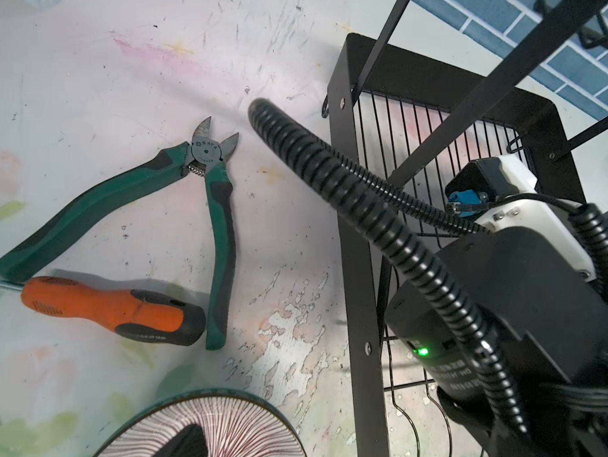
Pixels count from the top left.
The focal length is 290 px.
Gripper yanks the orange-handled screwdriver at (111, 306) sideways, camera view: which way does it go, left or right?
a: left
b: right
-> b
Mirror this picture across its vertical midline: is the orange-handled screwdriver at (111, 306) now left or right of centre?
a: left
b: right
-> b
